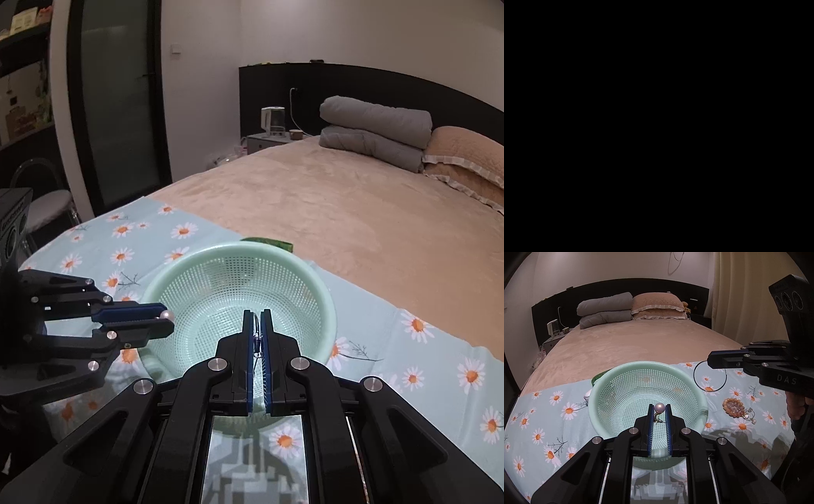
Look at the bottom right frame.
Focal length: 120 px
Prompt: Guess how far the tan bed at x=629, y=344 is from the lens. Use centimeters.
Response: 56.9 centimeters

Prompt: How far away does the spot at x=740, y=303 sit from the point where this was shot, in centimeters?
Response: 102.9 centimeters

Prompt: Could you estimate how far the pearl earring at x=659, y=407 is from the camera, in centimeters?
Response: 12.3 centimeters

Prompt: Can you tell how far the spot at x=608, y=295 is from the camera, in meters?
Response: 1.220 meters

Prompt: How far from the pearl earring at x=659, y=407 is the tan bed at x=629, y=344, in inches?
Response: 20.0 inches

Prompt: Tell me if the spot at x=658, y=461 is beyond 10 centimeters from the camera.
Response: yep

